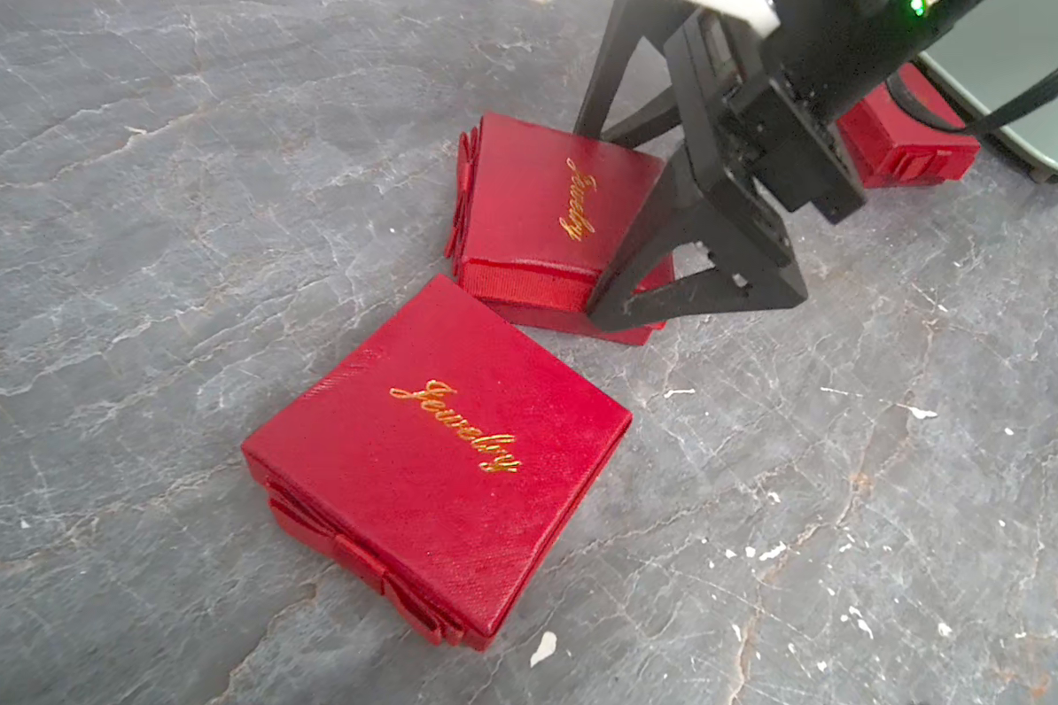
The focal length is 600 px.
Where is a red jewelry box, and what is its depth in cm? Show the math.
Location: (431, 463)
Opposite edges: (348, 568), (521, 333)
Span in the image = sqrt((521 - 348)^2 + (568 - 333)^2) = 292 px
Real span: about 8.8 cm
Distance = focal length * real span / span in the image = 600 * 8.8 / 292 = 18.1 cm
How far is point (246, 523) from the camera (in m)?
0.19
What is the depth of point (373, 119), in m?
0.29
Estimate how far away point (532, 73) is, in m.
0.35
